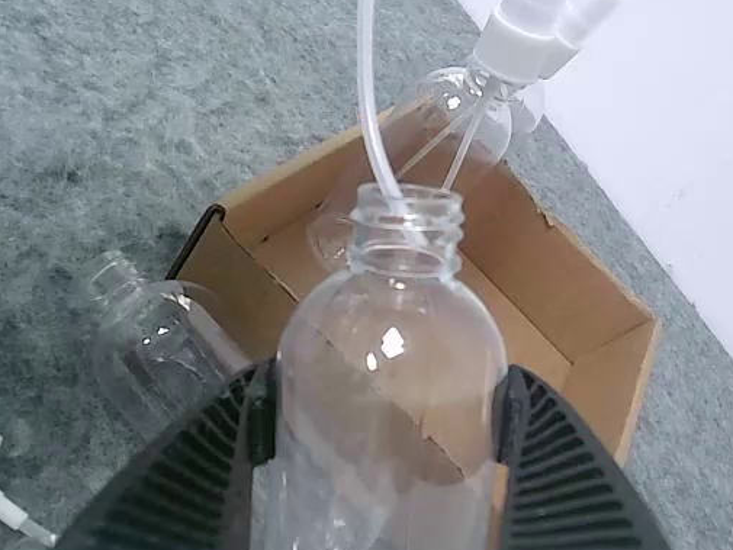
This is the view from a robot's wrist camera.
> From the camera's point of view, is the spot at (124, 539) or the spot at (151, 177) farther away? Reply in plain English.
My answer is the spot at (151, 177).
> Work out how far the spot at (122, 399) is from the camera's viewpoint. Reply in plain English.
That's 0.202 m.
> I need to know which is nearer the camera, the spot at (51, 116) or the spot at (547, 453). Reply in plain English.
Looks like the spot at (547, 453).
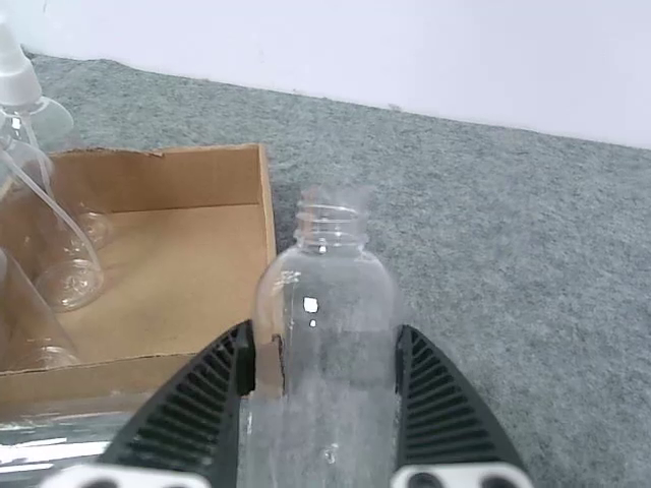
> From the camera's point of view, is the spot at (427, 401) or the spot at (642, 455) farther away? Reply in plain English.
My answer is the spot at (642, 455).
> Work out how far the spot at (223, 434) is from the camera's viewpoint. Reply in plain English.
That's 0.091 m.
> I need to know which is nearer the camera, the spot at (100, 350) or the spot at (606, 128). Reply in plain English.
Looks like the spot at (100, 350).
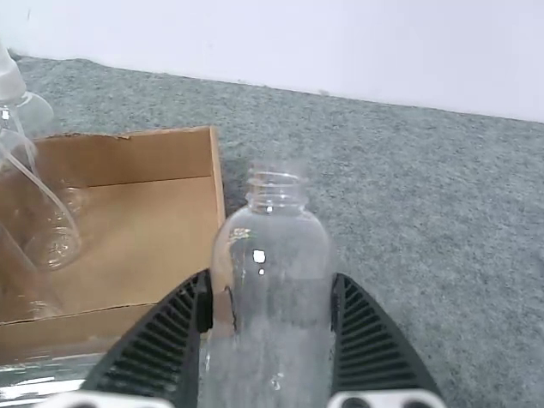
> From the camera's point of view, is the spot at (187, 97) or the spot at (397, 318) farther away? Reply in plain English.
My answer is the spot at (187, 97).
> Work out how far the spot at (496, 41) is from the camera's viewpoint. Reply in plain English.
That's 0.291 m.
> I need to know which is nearer the camera, the spot at (461, 187) or the spot at (219, 14). Reply in plain English.
Looks like the spot at (461, 187).
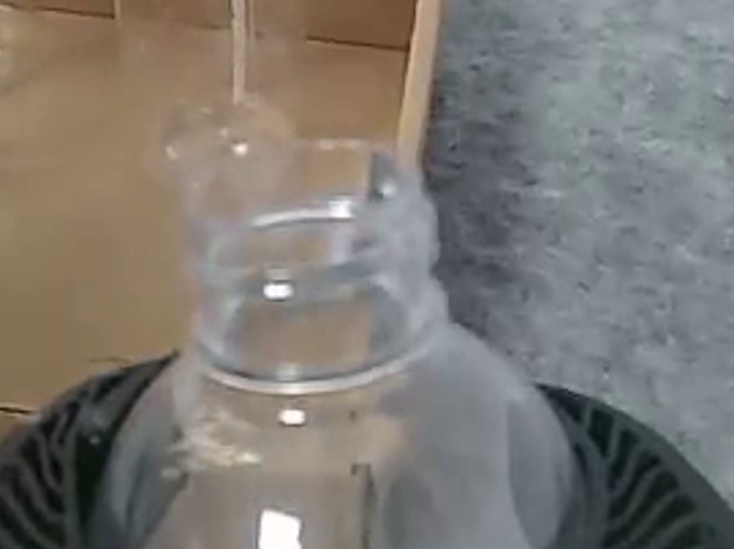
> From the camera's point of view, is the spot at (66, 278) or the spot at (400, 520) farther away? Reply in plain English.
My answer is the spot at (66, 278).
> Work out how far the spot at (642, 284) is from the camera's viewpoint. Reply in plain English.
That's 0.275 m.
> I need to know which is nearer the camera, the spot at (379, 498) or the spot at (613, 341). Reply in plain English.
Looks like the spot at (379, 498).
